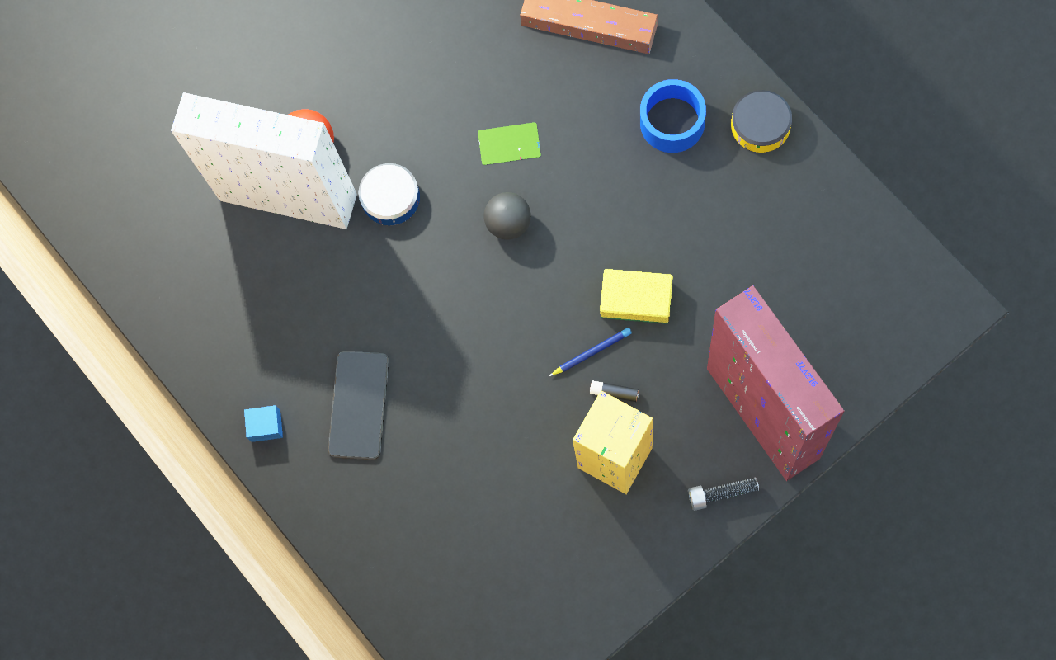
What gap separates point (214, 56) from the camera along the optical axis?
8.425 ft

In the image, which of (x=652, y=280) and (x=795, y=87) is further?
(x=795, y=87)

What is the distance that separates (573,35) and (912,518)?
1.21m

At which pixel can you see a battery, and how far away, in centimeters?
(615, 391), 237.5 centimeters

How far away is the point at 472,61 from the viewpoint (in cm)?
253.9

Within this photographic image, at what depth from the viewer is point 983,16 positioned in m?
3.45

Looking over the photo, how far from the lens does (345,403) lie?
240.5 cm

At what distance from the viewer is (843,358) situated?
2386 mm

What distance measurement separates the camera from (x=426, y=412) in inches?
94.61

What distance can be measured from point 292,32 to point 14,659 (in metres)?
1.39

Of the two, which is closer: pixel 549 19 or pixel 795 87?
pixel 549 19

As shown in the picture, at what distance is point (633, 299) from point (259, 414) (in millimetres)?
540

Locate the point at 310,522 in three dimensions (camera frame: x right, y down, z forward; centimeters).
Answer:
(-29.8, 26.4, 237.2)

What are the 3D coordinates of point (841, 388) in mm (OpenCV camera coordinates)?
(430, 80, 2375)

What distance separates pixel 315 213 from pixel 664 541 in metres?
0.67

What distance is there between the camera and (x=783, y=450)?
224.0 cm

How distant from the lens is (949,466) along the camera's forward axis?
321.3 cm

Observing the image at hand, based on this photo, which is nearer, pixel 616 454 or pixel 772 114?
pixel 616 454
